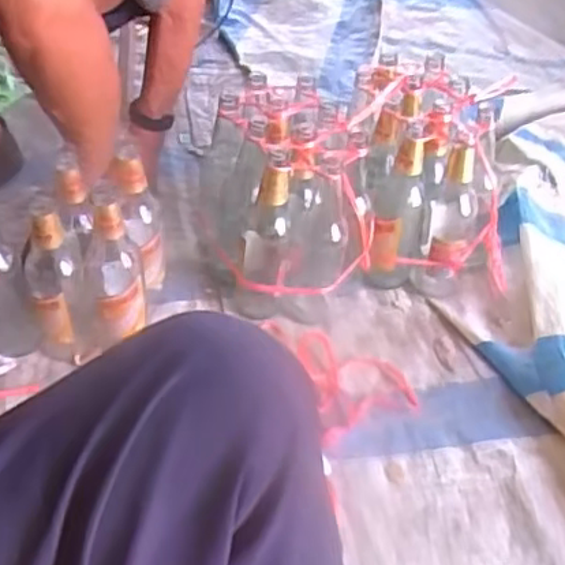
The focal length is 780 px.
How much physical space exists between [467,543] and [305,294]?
0.384 meters

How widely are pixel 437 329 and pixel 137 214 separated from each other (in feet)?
1.482

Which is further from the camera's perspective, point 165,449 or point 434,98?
point 434,98

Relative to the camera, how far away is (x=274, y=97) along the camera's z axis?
1.050 metres

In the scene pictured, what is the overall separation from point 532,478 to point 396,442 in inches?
6.41

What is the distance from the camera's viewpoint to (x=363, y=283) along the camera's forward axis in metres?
1.133

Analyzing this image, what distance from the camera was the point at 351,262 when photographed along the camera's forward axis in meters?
1.093

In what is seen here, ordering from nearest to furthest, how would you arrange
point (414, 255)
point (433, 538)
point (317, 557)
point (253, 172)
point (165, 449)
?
point (165, 449) → point (317, 557) → point (433, 538) → point (253, 172) → point (414, 255)

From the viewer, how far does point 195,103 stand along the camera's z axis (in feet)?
4.827

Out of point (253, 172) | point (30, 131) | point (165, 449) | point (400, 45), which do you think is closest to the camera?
point (165, 449)

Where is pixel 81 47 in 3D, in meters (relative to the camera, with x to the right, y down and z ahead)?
(-0.230, -0.269, 0.883)

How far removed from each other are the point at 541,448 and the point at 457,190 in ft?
1.149

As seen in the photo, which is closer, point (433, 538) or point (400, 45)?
point (433, 538)

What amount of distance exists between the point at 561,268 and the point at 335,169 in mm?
398

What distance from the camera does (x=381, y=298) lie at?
113.5cm

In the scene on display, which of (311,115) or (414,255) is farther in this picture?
(414,255)

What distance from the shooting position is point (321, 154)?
95.2cm

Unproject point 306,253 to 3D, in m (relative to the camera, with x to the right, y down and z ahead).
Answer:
(0.031, -0.039, 1.026)

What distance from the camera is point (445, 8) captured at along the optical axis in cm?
181.9

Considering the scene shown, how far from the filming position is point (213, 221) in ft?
3.755

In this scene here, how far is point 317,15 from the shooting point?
1.786 m

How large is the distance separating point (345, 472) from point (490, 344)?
300 mm

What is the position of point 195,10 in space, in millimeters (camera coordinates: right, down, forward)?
(-111, -347, 991)
